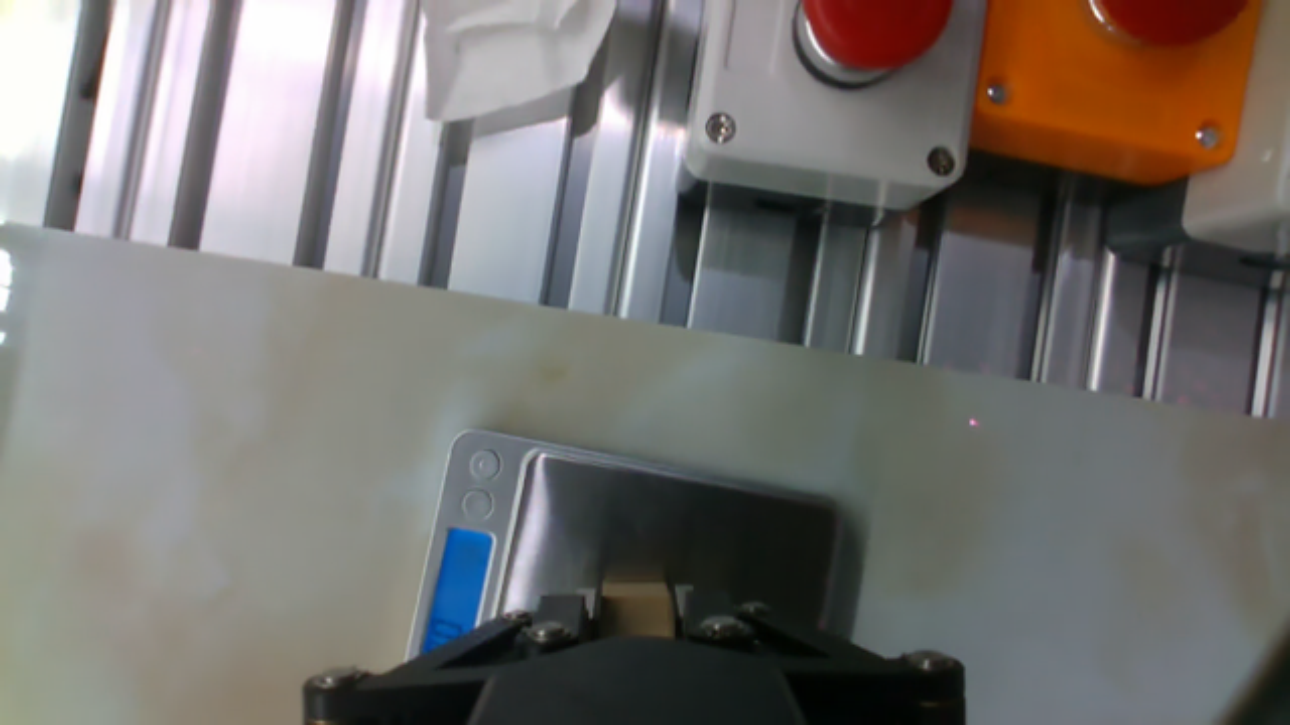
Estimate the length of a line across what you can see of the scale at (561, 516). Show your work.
True span ≈ 12.7 cm
Opposite edges: (430, 545), (840, 522)
Apparent span = √((840 − 430)² + (545 − 522)²) = 411 px
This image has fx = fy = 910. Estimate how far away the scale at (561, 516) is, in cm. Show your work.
Distance from the camera = focal length × true span ÷ apparent span = 910 × 12.7 ÷ 411 = 28.1 cm
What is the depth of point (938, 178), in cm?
23.3
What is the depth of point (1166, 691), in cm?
29.9
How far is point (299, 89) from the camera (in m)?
0.293
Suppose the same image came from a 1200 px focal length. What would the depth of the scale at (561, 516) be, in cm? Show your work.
Distance from the camera = focal length × true span ÷ apparent span = 1200 × 12.7 ÷ 411 = 37.1 cm
